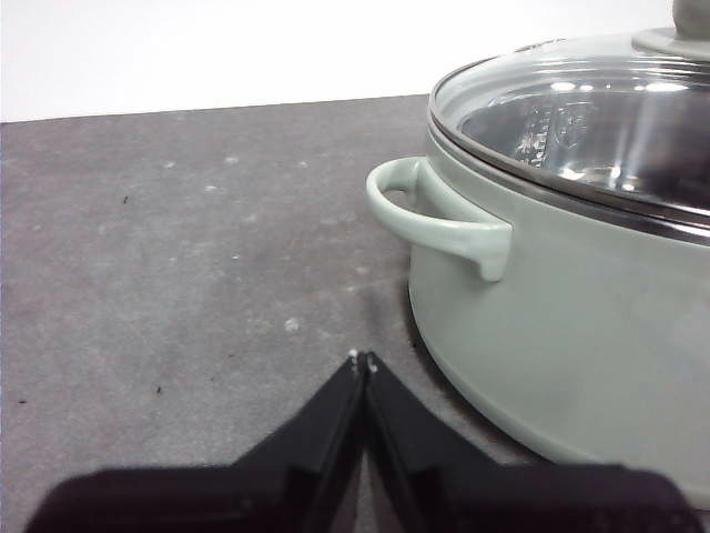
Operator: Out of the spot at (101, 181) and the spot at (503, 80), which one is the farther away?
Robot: the spot at (101, 181)
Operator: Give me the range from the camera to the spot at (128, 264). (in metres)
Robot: 0.38 m
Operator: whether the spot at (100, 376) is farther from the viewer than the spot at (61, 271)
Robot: no
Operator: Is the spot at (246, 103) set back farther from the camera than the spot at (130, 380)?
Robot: yes
